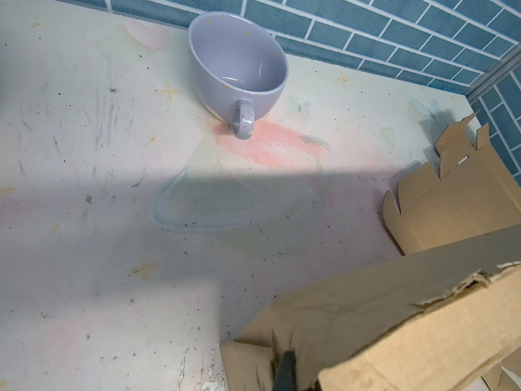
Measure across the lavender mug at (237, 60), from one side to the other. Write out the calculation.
Physical size ≈ 12.5 cm
Opposite edges: (201, 100), (266, 31)
Size in pixels = √((266 − 201)² + (100 − 31)²) = 95 px
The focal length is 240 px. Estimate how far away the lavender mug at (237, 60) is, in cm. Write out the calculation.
Distance = focal length × physical size / size in pixels = 240 × 12.5 / 95 = 31.6 cm
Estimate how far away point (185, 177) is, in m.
0.285
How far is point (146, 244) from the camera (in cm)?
24.4
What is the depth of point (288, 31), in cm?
44.5
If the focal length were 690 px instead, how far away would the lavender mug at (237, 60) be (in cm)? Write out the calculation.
Distance = focal length × physical size / size in pixels = 690 × 12.5 / 95 = 90.8 cm
